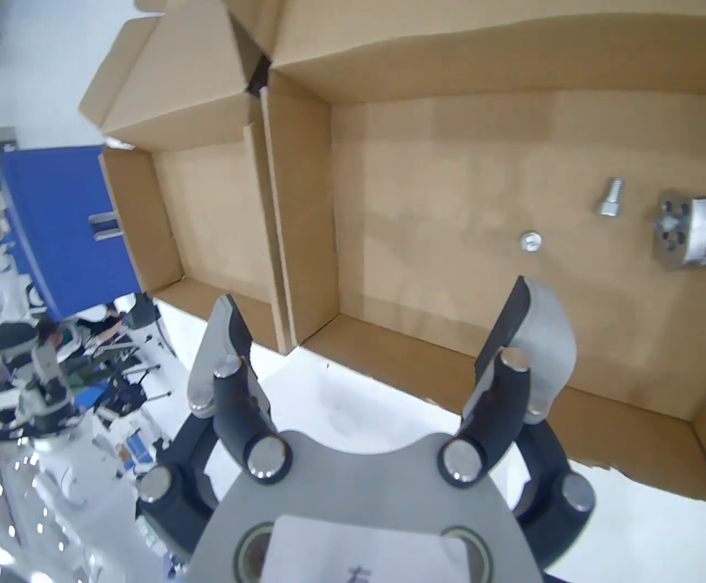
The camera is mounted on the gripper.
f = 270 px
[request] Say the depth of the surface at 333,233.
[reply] 10.0 in
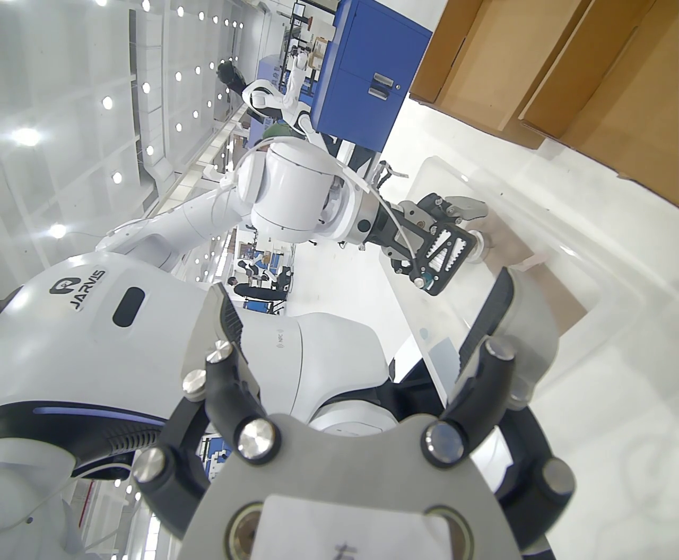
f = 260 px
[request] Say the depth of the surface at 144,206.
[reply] 168.9 in
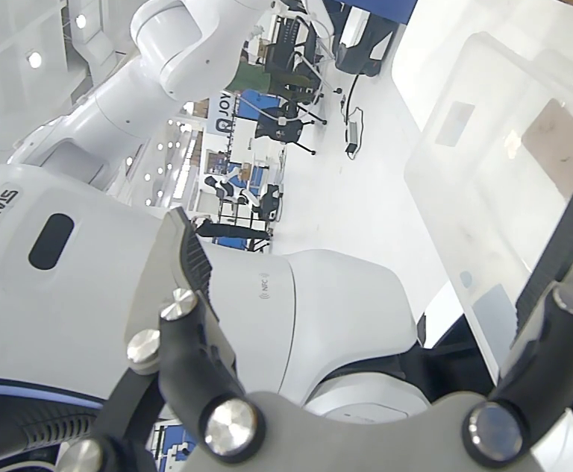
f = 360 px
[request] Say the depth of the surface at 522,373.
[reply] 2.5 in
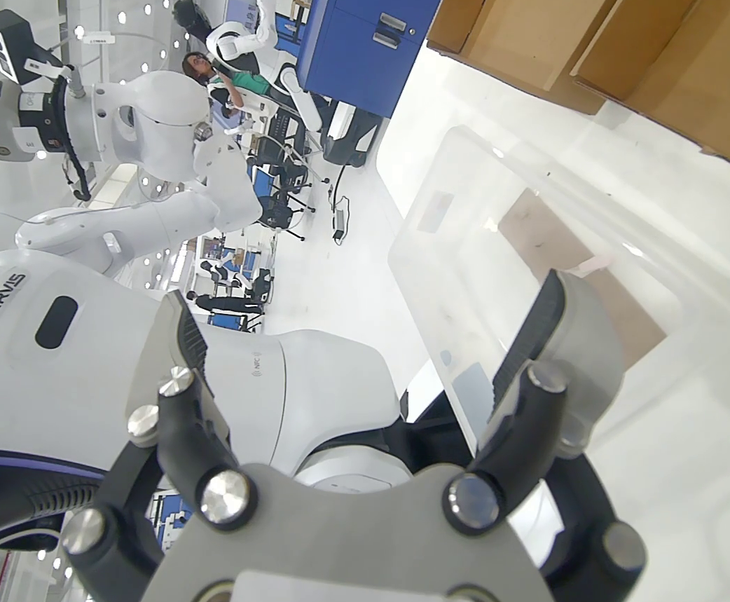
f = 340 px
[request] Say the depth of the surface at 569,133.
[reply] 13.3 in
